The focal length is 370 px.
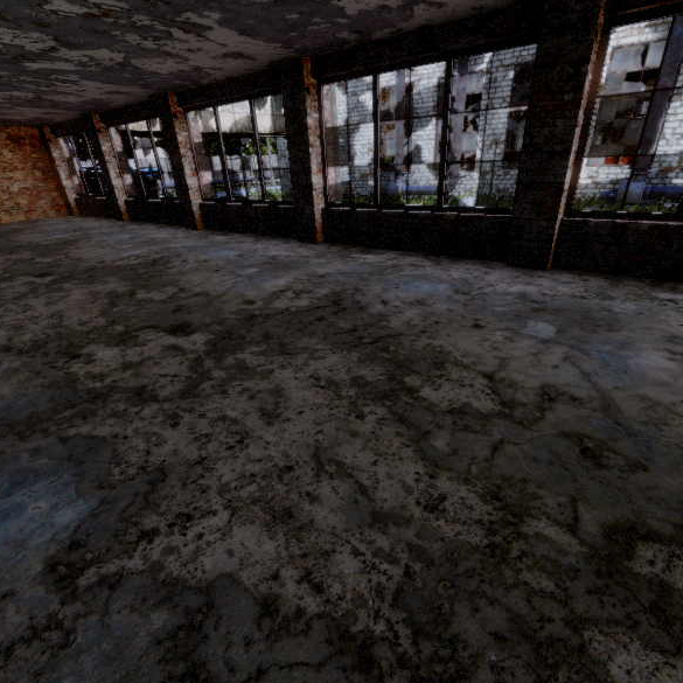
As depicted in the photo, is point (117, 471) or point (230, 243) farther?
point (230, 243)

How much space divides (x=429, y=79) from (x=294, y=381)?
2708 centimetres

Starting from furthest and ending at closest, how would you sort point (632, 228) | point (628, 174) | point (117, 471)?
point (628, 174)
point (632, 228)
point (117, 471)

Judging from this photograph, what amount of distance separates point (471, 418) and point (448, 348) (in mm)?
1045

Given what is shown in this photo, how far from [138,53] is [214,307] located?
4.58m

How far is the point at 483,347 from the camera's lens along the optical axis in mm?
3412

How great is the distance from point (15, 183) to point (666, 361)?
792 inches

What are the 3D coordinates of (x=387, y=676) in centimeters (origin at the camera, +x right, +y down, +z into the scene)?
(16, 116, 125)

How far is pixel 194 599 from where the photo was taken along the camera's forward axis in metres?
1.52

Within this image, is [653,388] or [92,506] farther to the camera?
[653,388]

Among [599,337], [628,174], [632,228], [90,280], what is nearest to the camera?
[599,337]

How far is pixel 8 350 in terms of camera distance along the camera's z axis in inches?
153

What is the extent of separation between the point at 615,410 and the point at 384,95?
3165 centimetres

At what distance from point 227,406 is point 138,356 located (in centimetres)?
142

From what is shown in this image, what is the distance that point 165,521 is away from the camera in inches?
74.1

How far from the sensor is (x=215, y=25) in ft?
16.5

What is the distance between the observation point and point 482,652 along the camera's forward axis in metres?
1.30

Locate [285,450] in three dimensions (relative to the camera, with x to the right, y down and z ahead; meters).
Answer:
(-0.35, 0.68, 2.31)

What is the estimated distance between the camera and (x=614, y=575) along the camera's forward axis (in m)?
1.51

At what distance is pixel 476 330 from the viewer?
374 cm

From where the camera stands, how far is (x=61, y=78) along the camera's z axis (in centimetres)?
748

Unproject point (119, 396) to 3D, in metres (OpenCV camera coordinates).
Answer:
(-1.76, 0.44, 2.98)
